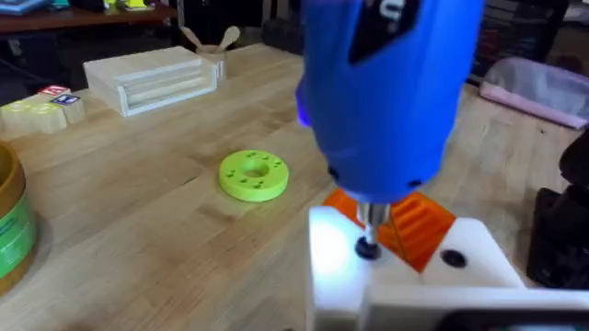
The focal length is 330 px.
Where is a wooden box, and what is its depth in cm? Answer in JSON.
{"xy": [151, 82], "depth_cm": 57.1}
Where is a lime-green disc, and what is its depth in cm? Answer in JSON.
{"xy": [253, 175], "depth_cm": 45.0}
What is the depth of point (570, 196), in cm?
38.4
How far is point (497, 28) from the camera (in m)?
1.589
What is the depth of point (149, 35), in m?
3.138
